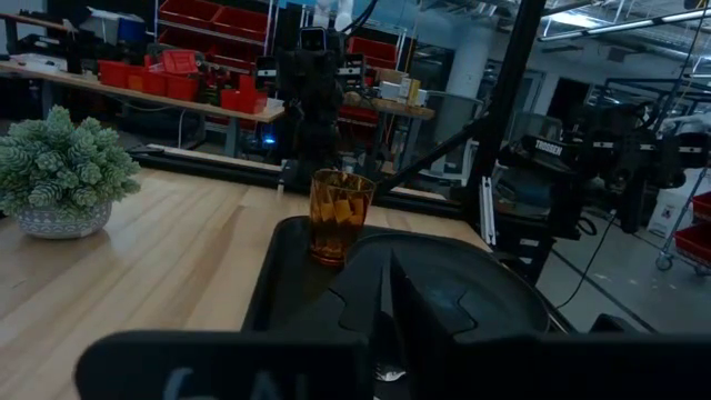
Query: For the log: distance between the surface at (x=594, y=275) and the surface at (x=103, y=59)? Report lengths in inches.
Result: 150.5
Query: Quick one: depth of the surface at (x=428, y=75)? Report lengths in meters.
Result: 5.054
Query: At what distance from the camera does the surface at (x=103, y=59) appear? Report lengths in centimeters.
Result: 240.0
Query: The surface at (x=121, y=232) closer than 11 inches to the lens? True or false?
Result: false
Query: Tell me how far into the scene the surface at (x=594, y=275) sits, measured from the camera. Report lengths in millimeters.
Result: 2691
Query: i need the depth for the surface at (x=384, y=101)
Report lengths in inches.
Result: 81.6
